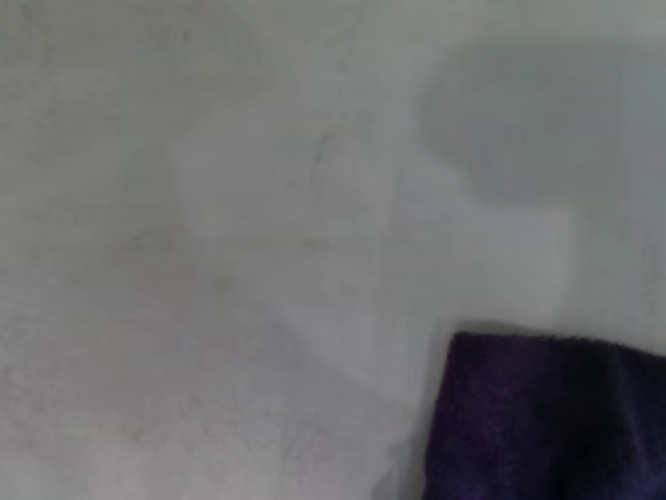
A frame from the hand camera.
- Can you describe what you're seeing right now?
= I see a dark purple piece of fabric at the lower right of a plain, pale grey surface with soft shadows across it.
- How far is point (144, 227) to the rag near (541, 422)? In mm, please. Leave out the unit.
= 157
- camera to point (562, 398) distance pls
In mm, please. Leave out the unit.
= 225
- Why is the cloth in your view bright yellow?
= It isn't yellow; the cloth is a dark purple, nearly black in places.
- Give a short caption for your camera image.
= Dark cloth on a pale surface
